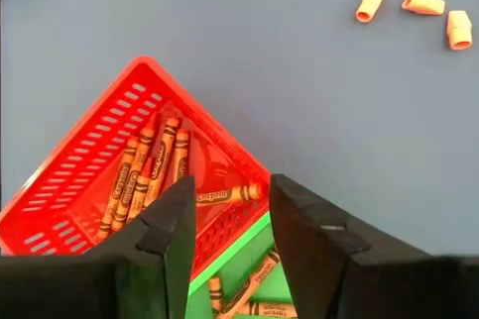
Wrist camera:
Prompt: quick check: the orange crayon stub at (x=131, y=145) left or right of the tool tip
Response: It's left for the orange crayon stub at (x=131, y=145).

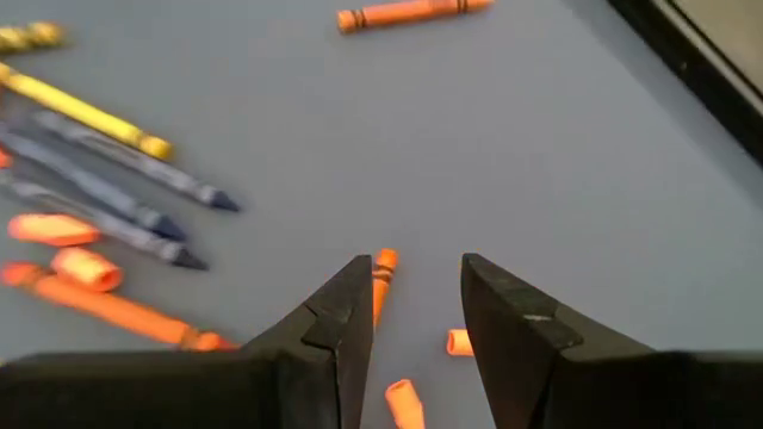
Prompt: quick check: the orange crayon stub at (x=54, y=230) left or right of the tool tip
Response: It's left for the orange crayon stub at (x=54, y=230).

